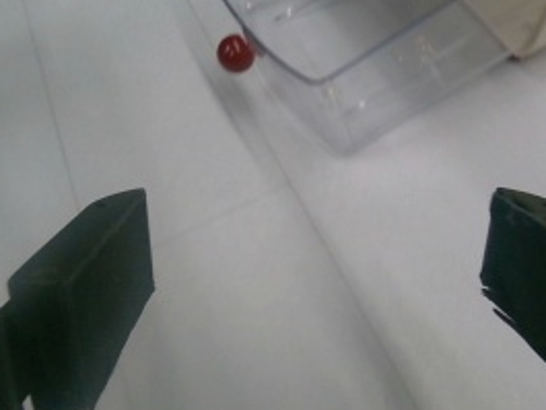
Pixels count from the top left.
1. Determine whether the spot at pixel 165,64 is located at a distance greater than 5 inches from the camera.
yes
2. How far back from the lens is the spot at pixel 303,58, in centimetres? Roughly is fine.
23 centimetres
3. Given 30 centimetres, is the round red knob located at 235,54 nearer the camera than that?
yes
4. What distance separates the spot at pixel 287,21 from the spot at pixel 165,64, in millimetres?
71 millimetres
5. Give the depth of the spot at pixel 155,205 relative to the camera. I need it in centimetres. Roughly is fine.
20 centimetres
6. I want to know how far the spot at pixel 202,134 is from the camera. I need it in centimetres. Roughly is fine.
22 centimetres
